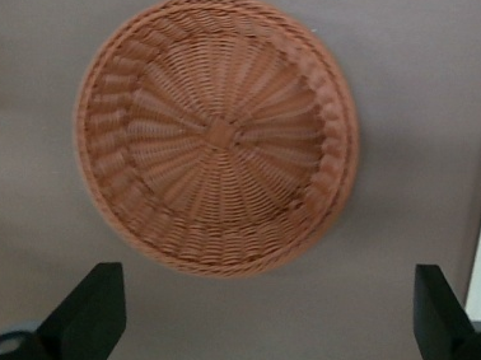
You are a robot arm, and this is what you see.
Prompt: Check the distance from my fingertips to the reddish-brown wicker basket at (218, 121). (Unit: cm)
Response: ~38.7 cm

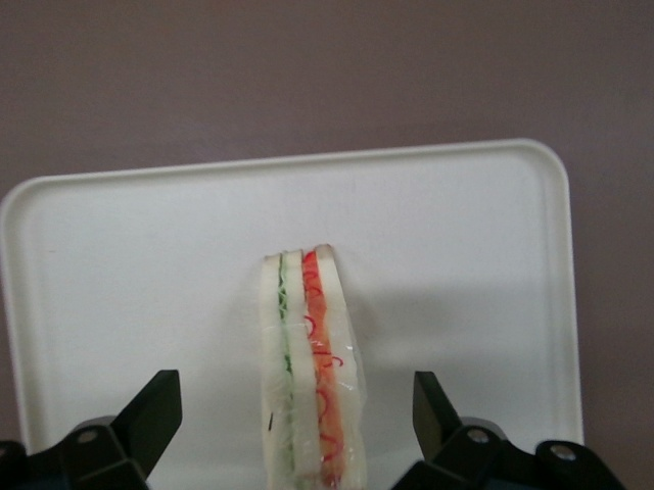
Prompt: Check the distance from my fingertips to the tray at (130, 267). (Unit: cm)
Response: ~16.7 cm

